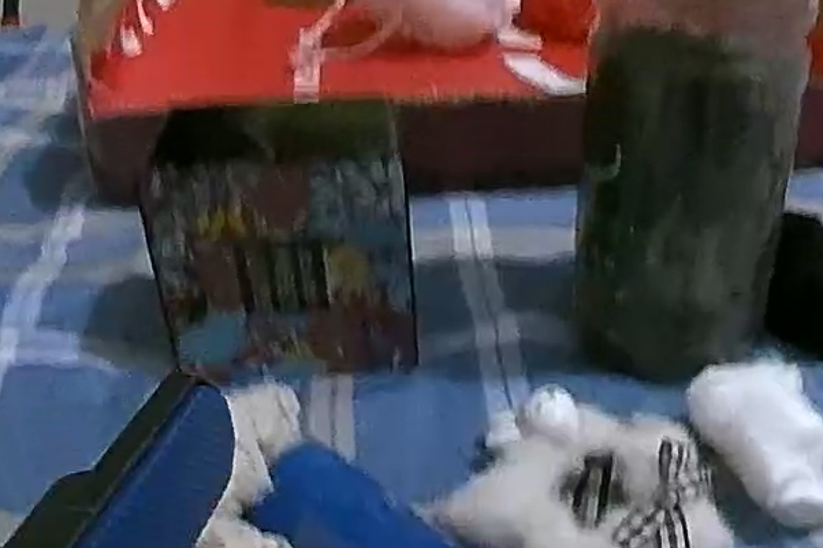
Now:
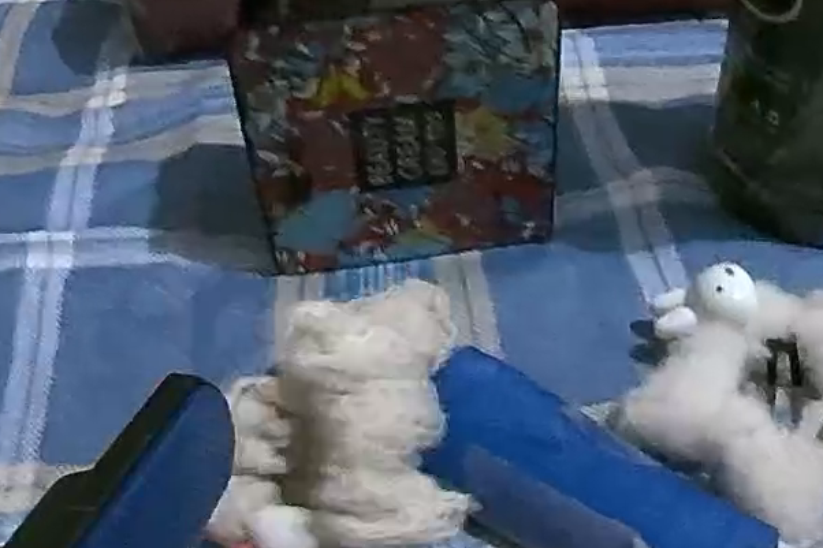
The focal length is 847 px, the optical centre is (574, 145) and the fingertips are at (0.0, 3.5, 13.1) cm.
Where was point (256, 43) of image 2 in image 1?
[158, 180]
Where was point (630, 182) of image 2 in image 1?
[496, 323]
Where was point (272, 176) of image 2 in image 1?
[174, 296]
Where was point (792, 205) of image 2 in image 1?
[640, 345]
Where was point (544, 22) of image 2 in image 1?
[391, 175]
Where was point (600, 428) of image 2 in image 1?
[419, 516]
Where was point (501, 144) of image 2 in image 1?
[364, 279]
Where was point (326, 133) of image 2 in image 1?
[216, 261]
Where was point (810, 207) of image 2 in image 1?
[658, 347]
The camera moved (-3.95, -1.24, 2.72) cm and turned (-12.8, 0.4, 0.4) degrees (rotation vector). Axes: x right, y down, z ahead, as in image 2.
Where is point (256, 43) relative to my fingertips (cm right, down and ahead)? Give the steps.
Match in image 1: (158, 180)
Lens distortion: too large to triangulate
Depth ~ 15.6 cm
Right of the camera ~ -6.2 cm
Down from the camera ~ -2.0 cm
From the fingertips = (right, down, depth) - fingertips = (-6.2, -2.0, 15.6) - (0.0, 3.5, 13.1) = (-6.2, -5.5, 2.5) cm
Between the fingers? no
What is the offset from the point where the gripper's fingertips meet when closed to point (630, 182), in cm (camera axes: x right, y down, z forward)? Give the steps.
Match in image 1: (496, 323)
Lens distortion: small
Without the rotation = (496, 323) rotated by (12.8, -0.4, -0.4) degrees = (492, 132)
Disparity in x = 492 - 630 = -138 px
Pixels from centre = 492 - 574 = -82 px
Depth = (focal length * move right - pixels from centre * move ahead) / disparity = (847 * (-3.95) - (-82) * 2.72) / (-138) = (-3345.65 - (-223.04)) / (-138) = -3122.61 / (-138) = 22.6 cm
Right of the camera = (x - centre x) * depth / focal length = (630 - 574) * 22.6 / 847 = 1.5 cm
Down from the camera = (y - centre y) * depth / focal length = (182 - 145) * 22.6 / 847 = 1.0 cm
From the fingertips = (right, down, depth) - fingertips = (1.5, 1.0, 22.6) - (0.0, 3.5, 13.1) = (1.5, -2.5, 9.5) cm
Between the fingers? no
